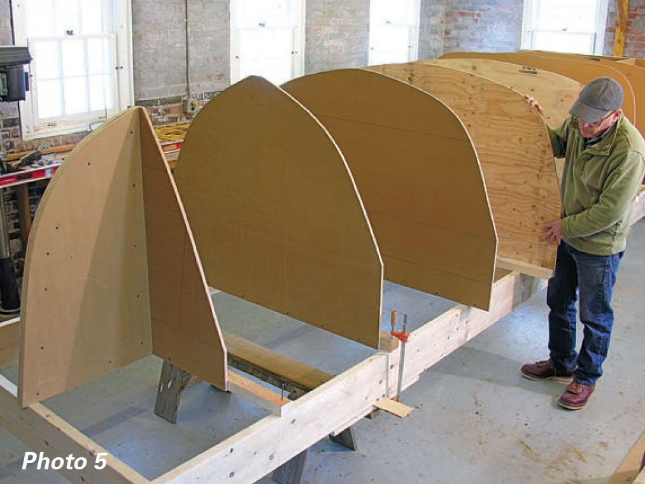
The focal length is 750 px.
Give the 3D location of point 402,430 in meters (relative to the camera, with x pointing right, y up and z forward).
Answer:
(0.35, -0.82, 3.30)

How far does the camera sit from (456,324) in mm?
2974

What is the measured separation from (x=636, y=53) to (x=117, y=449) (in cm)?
607

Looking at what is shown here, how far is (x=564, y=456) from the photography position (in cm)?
315

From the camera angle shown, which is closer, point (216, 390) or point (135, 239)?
point (135, 239)

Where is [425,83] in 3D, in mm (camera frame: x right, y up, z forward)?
(484, 746, 3542)

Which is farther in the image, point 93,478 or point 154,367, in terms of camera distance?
point 154,367

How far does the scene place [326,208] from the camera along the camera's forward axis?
8.45 feet

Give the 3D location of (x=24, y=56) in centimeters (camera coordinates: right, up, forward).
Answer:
(-154, 96, 391)

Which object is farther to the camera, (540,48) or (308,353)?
(540,48)

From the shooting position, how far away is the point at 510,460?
3.10 metres

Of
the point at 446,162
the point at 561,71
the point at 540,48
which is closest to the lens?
the point at 446,162

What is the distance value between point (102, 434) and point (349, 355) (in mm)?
1335

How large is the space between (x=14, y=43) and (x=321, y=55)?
301cm

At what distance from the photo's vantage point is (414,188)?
3085mm

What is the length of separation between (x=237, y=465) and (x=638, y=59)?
4.72 m

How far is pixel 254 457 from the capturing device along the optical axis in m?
2.15

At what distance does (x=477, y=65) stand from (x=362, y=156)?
4.00ft

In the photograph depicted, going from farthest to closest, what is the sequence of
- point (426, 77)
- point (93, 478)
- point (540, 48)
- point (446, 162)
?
1. point (540, 48)
2. point (426, 77)
3. point (446, 162)
4. point (93, 478)

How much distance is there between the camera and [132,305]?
7.91ft

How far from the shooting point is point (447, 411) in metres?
3.46

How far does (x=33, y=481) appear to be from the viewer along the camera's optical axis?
2.85 metres

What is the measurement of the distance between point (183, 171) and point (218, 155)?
220 millimetres
